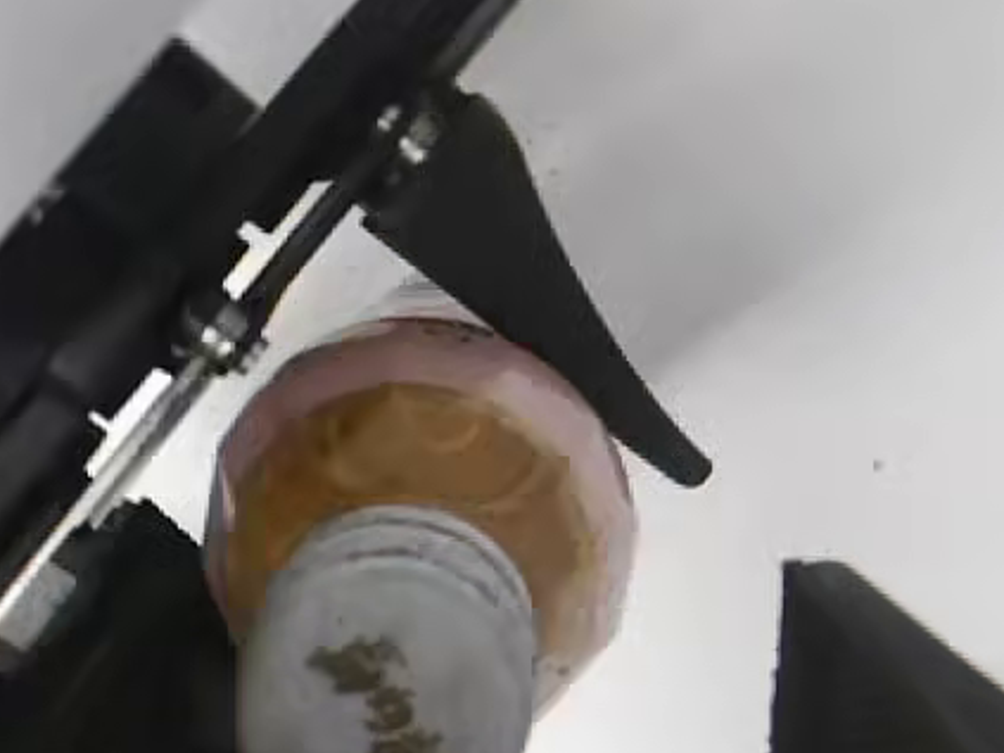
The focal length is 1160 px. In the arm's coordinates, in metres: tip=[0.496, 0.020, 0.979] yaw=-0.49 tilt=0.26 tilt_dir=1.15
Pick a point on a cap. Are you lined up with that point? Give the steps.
Cap: at (388, 673)
Going straight down, the gripper lands at: (488, 656)
Offset right in the image ≈ -0.009 m
Offset up in the image ≈ 0.002 m
Image right, in the arm's axes = (cos(yaw), sin(yaw)) = (cos(-0.49), sin(-0.49)) = (0.882, -0.471)
Image up, in the arm's axes = (-sin(yaw), cos(yaw)) = (0.471, 0.882)
Move = offset right × image right + offset up × image up = -0.009 × (0.882, -0.471) + 0.002 × (0.471, 0.882) = (-0.007, 0.006) m
New position = tip + move = (0.496, 0.020) + (-0.007, 0.006) = (0.489, 0.026) m
Distance to move = √((-0.007)² + 0.006²) = 0.009 m
Lined up (within 0.02 m)? 0.009 < 0.02, so yes
